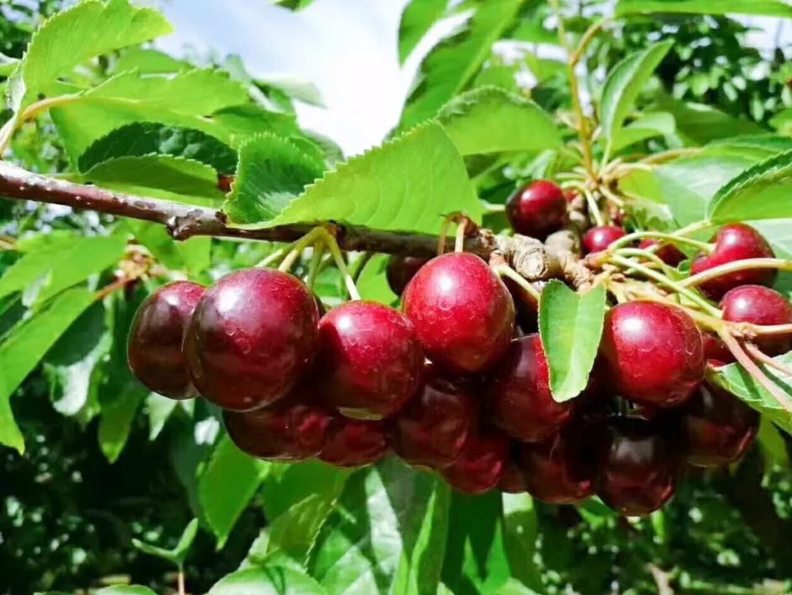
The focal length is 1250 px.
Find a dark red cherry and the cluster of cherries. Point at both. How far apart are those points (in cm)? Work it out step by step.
Dark red cherry: at (250, 338), depth ≈ 22.3 cm
Cluster of cherries: at (465, 372), depth ≈ 25.0 cm
Gap across the image ≈ 3.9 cm
Depth gap = 25.0 − 22.3 = 2.7 cm
Total distance = √(gap across the image² + depth gap²) = √(3.9² + 2.7²) = 4.7 cm
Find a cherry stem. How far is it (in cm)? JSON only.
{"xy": [746, 265], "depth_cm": 26.4}
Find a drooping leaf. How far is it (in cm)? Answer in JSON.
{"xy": [393, 186], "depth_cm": 24.7}
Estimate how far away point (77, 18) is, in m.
0.266
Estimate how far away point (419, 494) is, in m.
0.314
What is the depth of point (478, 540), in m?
0.347
